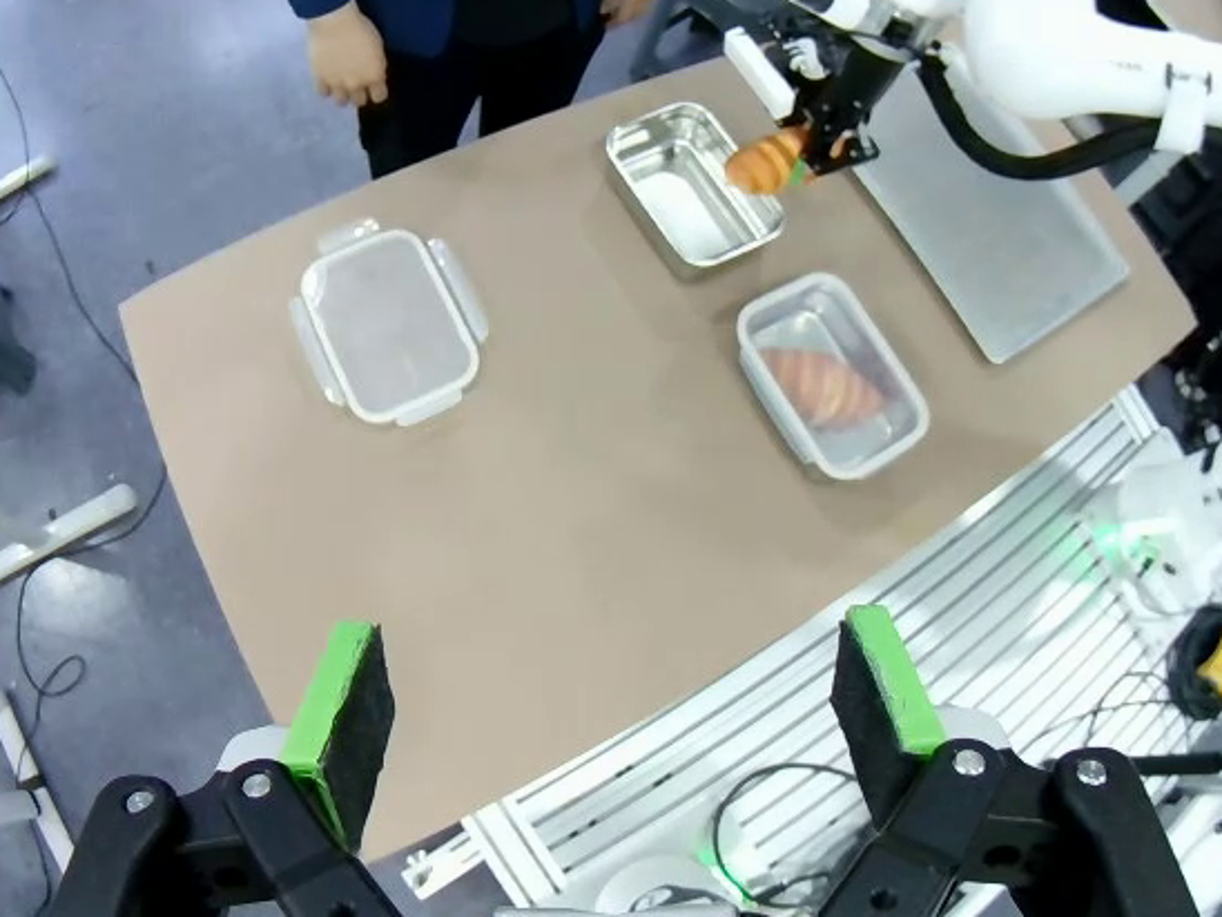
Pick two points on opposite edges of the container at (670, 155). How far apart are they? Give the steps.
Physical size ≈ 18.1 cm
Opposite edges: (645, 117), (738, 256)
Apparent size = √((738 − 645)² + (256 − 117)²) = 167 px
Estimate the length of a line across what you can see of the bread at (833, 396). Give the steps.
Physical size ≈ 10.5 cm
Opposite edges: (785, 349), (860, 423)
Apparent size = √((860 − 785)² + (423 − 349)²) = 105 px
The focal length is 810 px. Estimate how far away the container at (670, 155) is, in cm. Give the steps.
Depth = focal length × physical size ÷ apparent size = 810 × 18.1 ÷ 167 = 87.8 cm
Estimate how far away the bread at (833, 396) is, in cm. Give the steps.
Depth = focal length × physical size ÷ apparent size = 810 × 10.5 ÷ 105 = 81.0 cm
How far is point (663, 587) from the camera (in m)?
0.707
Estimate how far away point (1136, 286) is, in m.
0.909
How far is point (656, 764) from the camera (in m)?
0.781
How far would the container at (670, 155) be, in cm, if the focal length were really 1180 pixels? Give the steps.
Depth = focal length × physical size ÷ apparent size = 1180 × 18.1 ÷ 167 = 127.9 cm
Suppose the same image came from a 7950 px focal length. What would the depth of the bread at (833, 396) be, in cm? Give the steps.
Depth = focal length × physical size ÷ apparent size = 7950 × 10.5 ÷ 105 = 795.0 cm
